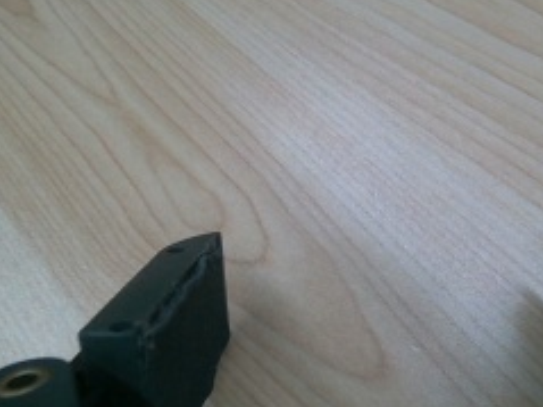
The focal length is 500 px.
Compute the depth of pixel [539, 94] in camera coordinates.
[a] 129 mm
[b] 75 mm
[a] 129 mm
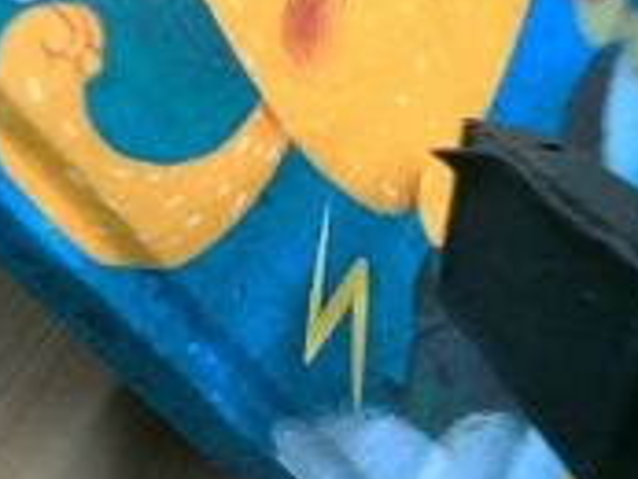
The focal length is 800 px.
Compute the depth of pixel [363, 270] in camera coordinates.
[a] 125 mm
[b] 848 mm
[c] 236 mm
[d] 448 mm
[a] 125 mm
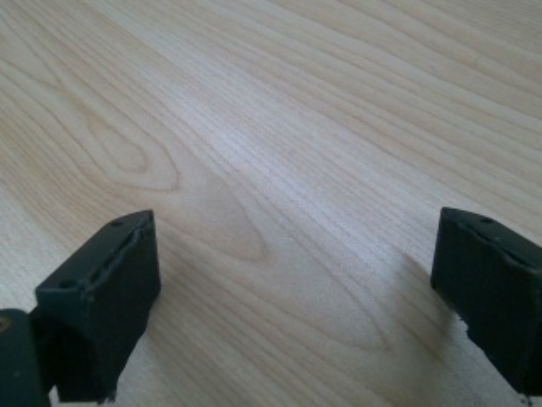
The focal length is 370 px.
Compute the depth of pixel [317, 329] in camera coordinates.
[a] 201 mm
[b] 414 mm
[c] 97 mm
[c] 97 mm
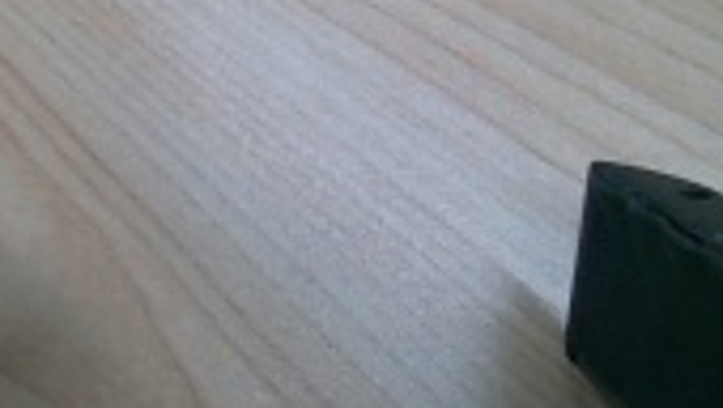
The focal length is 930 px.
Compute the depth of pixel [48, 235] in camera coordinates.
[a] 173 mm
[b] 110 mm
[b] 110 mm
